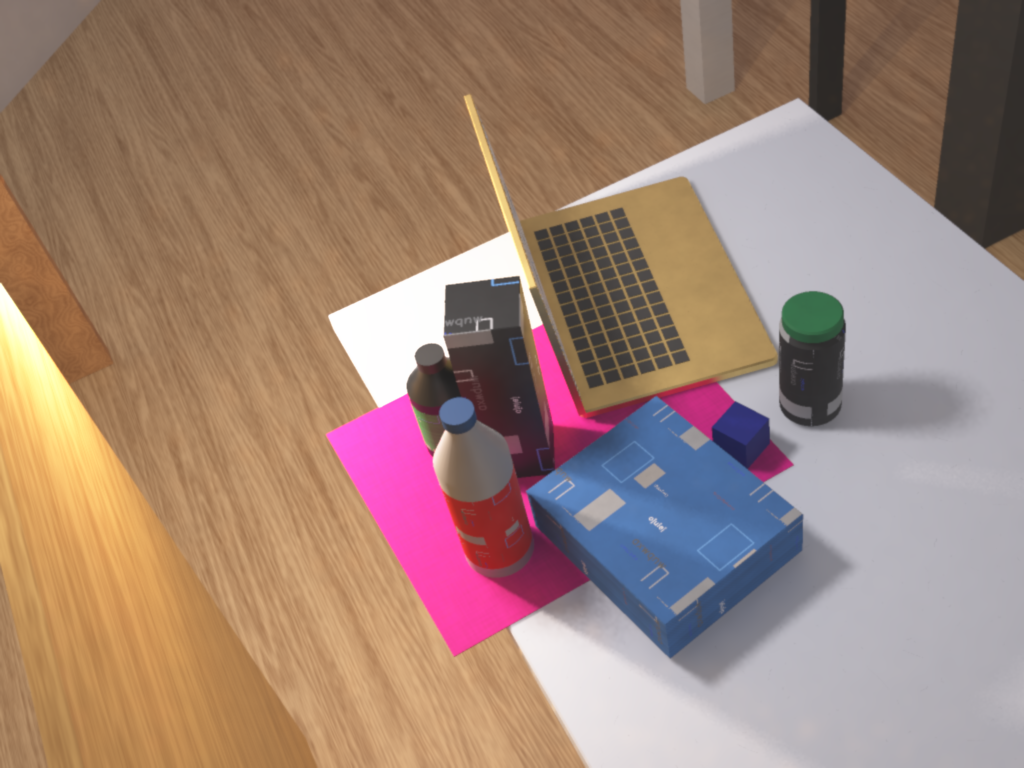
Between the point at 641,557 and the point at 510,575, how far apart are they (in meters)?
0.15

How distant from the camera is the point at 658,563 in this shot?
1087 mm

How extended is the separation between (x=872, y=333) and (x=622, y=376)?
26.9 cm

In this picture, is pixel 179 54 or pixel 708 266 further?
pixel 179 54

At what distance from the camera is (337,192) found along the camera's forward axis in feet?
9.78

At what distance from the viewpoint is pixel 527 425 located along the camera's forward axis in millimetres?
1186

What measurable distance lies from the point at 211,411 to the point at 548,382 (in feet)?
4.63

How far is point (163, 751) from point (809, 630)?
557 mm

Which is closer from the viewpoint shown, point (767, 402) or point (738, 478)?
point (738, 478)

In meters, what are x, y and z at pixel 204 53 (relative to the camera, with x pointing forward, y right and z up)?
(3.497, -0.878, 0.944)

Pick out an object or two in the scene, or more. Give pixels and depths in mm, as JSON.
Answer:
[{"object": "jar", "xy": [811, 358], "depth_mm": 1151}, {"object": "box", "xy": [666, 524], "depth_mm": 1113}]

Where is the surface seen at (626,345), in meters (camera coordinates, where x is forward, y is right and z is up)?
(1.328, 0.124, 0.042)

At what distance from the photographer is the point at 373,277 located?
2.76 m

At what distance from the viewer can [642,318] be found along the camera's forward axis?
1350 millimetres

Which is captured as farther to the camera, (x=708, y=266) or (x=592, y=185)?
(x=592, y=185)

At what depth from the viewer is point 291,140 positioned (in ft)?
10.34

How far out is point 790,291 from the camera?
135.9 cm

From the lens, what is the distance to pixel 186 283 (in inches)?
112.32
